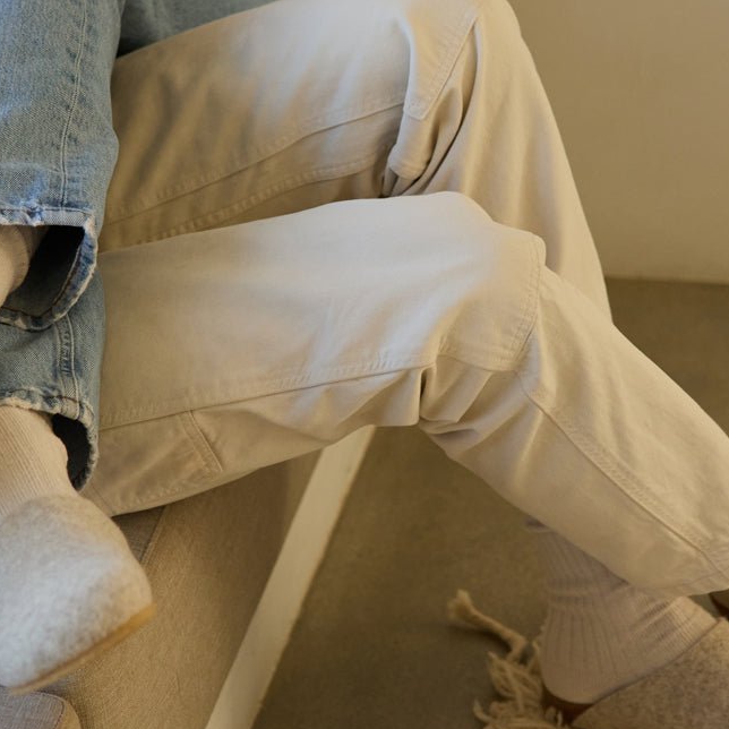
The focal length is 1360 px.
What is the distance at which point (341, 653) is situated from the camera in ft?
4.36

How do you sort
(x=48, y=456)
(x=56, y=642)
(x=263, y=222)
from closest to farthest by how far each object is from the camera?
(x=56, y=642), (x=48, y=456), (x=263, y=222)

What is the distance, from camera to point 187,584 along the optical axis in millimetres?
953

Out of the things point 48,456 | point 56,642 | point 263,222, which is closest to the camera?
point 56,642

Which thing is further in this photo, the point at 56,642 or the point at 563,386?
the point at 563,386

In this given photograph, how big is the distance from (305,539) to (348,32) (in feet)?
1.85

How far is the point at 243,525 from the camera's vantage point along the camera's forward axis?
3.46ft

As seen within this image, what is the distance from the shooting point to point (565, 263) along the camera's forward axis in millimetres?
1063

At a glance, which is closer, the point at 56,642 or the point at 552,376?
the point at 56,642

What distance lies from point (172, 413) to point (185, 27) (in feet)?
1.29

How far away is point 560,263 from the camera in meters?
1.06

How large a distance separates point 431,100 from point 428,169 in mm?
63

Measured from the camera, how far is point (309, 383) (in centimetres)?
90

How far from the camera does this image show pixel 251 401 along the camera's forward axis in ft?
2.98

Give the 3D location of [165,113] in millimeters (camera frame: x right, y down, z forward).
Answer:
(-156, -198, 1061)

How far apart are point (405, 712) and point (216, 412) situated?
466 mm

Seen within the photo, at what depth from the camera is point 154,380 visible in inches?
35.8

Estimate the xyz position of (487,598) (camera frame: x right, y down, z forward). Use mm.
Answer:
(120, 230, 1362)

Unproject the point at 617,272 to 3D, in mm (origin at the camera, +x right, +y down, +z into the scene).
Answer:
(340, -125, 1854)

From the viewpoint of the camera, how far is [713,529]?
97 cm

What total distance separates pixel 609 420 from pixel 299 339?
22 centimetres

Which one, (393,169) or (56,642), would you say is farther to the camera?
(393,169)

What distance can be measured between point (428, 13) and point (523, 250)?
221mm
